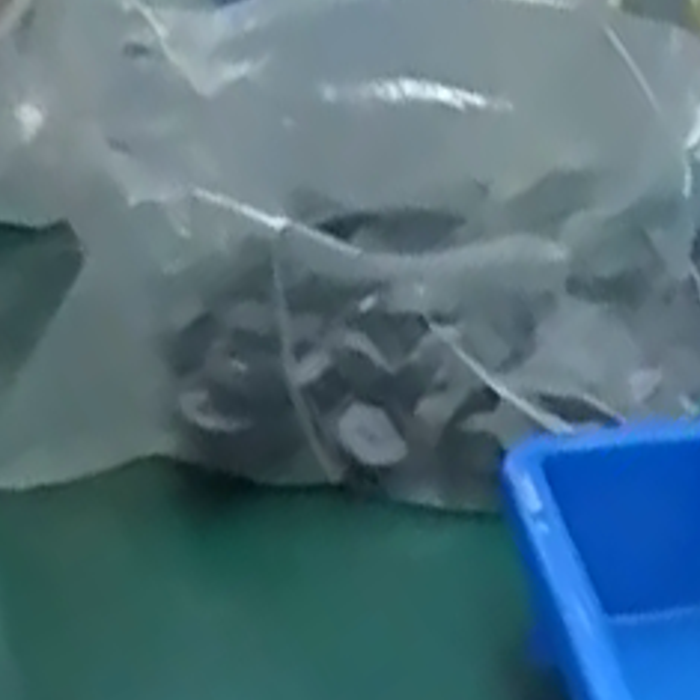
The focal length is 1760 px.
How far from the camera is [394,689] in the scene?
60.0cm

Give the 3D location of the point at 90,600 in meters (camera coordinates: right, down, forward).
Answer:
(-0.089, 0.086, 0.607)

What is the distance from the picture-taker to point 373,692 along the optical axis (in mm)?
602

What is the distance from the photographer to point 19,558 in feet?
2.012

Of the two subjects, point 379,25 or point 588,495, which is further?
point 379,25

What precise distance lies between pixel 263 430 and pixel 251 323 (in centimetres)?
3.9

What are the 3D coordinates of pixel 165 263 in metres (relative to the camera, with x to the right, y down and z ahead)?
(-0.067, -0.031, 0.650)

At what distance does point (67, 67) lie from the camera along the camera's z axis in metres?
0.678

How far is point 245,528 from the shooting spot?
0.595 metres

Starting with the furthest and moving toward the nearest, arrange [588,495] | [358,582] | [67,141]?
[67,141] → [358,582] → [588,495]

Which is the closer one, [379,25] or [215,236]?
[215,236]

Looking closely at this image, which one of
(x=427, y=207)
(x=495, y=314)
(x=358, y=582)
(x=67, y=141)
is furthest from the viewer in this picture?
(x=427, y=207)

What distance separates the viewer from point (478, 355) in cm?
62.6

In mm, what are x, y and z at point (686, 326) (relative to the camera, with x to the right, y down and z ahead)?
(119, -9, 618)

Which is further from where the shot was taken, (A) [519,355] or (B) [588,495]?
(A) [519,355]

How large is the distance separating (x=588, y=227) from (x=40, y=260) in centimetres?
26.7

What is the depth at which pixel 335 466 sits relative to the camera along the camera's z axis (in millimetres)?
627

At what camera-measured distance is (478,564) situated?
585 mm

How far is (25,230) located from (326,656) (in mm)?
277

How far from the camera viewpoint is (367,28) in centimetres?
70.6

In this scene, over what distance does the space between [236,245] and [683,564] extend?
0.198 metres

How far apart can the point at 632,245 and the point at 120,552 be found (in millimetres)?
227

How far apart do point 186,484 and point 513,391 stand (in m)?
0.118
